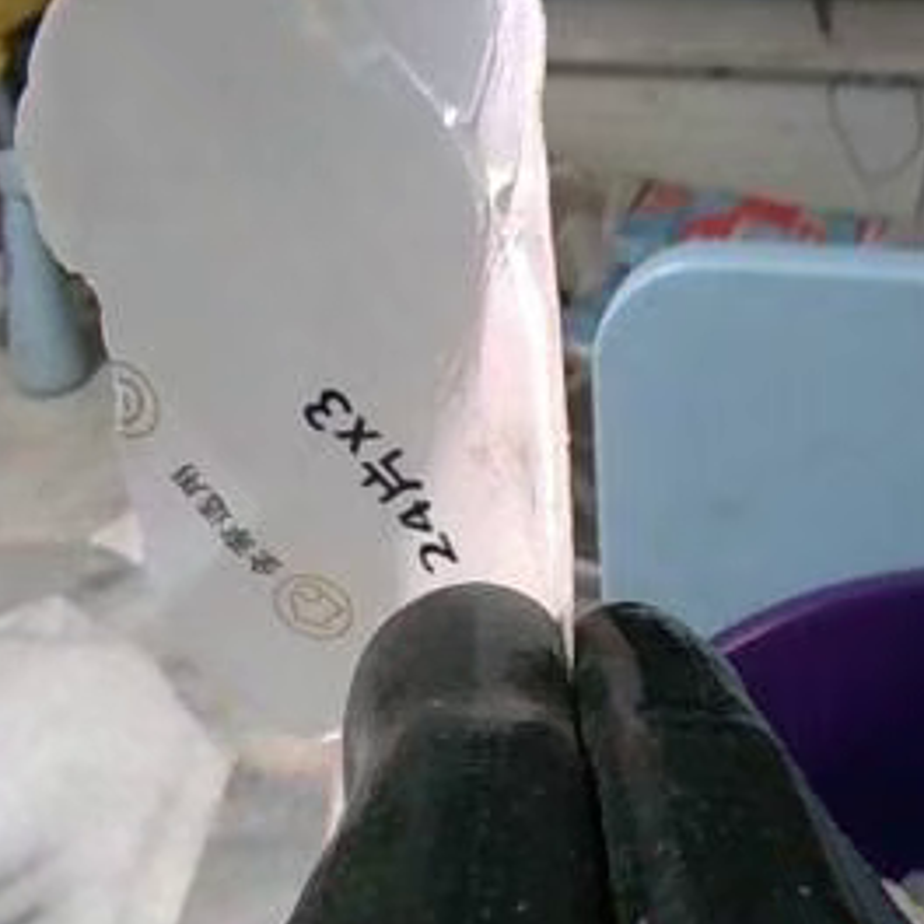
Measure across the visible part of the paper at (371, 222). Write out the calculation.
True size ≈ 4.6 cm
Endpoints: (106, 306), (543, 168)
Size in the image = √((543 − 106)² + (306 − 168)²) = 458 px
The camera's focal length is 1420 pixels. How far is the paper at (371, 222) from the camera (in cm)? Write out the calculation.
Distance from the camera = focal length × true size / size in the image = 1420 × 4.6 / 458 = 14.3 cm
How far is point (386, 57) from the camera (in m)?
0.132
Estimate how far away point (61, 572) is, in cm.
134.7
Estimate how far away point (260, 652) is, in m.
0.150
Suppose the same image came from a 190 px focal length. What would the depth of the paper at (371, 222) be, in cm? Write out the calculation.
Distance from the camera = focal length × true size / size in the image = 190 × 4.6 / 458 = 1.9 cm
